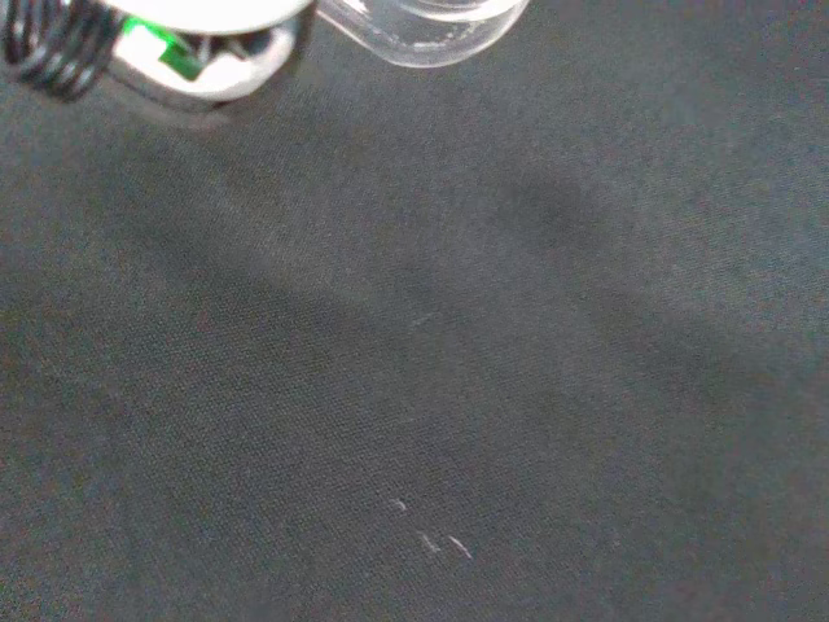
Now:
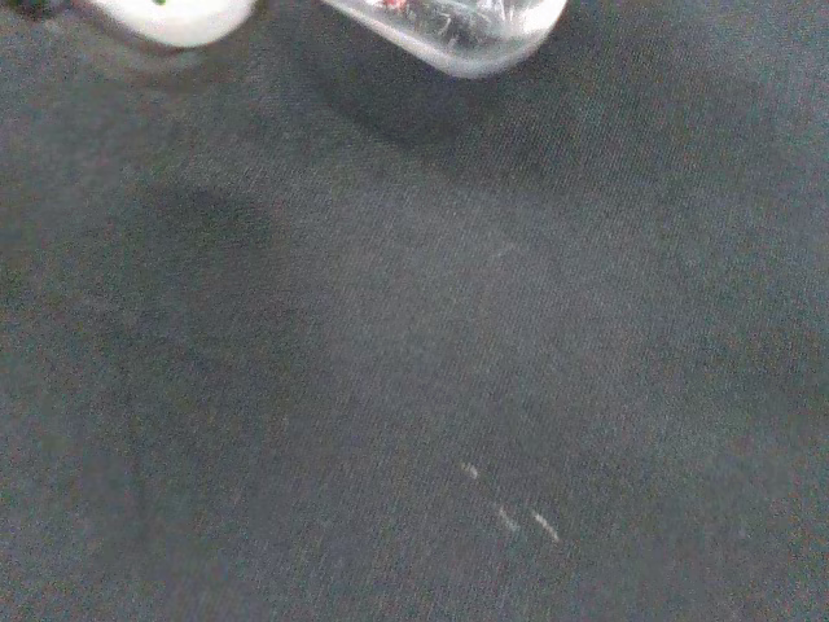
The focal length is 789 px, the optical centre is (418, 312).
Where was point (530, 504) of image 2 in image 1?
[448, 529]
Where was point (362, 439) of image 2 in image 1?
[310, 483]
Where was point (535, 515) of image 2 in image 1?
[452, 538]
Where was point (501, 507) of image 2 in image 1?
[425, 533]
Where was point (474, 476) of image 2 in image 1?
[403, 509]
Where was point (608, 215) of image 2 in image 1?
[507, 287]
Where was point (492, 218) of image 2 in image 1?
[413, 293]
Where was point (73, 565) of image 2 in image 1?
[75, 599]
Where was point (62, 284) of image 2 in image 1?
[55, 365]
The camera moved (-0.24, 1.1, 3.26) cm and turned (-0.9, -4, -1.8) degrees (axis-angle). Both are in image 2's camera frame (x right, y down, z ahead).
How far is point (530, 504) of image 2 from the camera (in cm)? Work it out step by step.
Same point in image 1: (448, 529)
Lens distortion: small
Without the rotation = (448, 529) rotated by (0.9, 4, 1.8) degrees = (496, 518)
Parallax in x = 496 - 530 = -34 px
Pixels from centre = 496 - 418 = 78 px
Depth = (focal length * move right - pixels from centre * move ahead) / parallax = (789 * (-0.24) - 78 * 3.26) / (-34) = (-189.36 - 254.28) / (-34) = -443.64 / (-34) = 13.0 cm
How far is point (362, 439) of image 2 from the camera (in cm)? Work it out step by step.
Same point in image 1: (310, 483)
Lens distortion: small
Without the rotation = (310, 483) rotated by (0.9, 4, 1.8) degrees = (361, 466)
Parallax in y = 466 - 439 = 27 px
Pixels from centre = 466 - 312 = 154 px
Depth = (focal length * move down - pixels from centre * move ahead) / parallax = (789 * 1.1 - 154 * 3.26) / 27 = (867.9 - 502.04) / 27 = 365.86 / 27 = 13.6 cm
